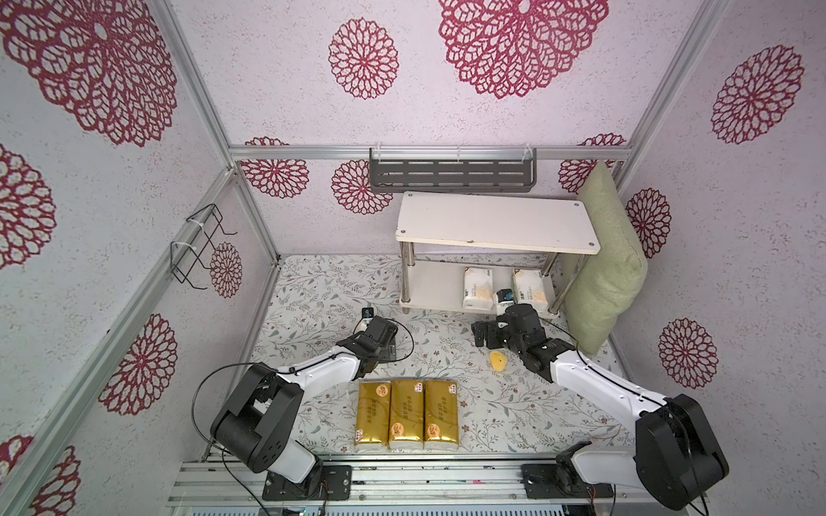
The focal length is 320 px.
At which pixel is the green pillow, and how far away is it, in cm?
(603, 284), 77.5 cm
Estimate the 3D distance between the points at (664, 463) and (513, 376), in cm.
51.0
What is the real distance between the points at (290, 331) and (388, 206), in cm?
53.5
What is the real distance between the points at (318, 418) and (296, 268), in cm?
57.5
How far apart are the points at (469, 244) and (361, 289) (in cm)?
49.0
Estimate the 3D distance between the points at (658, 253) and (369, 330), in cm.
82.1
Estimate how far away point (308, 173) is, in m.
1.024
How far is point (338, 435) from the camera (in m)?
0.829
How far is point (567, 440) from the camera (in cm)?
82.1
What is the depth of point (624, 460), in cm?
52.2
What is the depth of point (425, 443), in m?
0.761
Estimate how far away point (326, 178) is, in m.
1.036
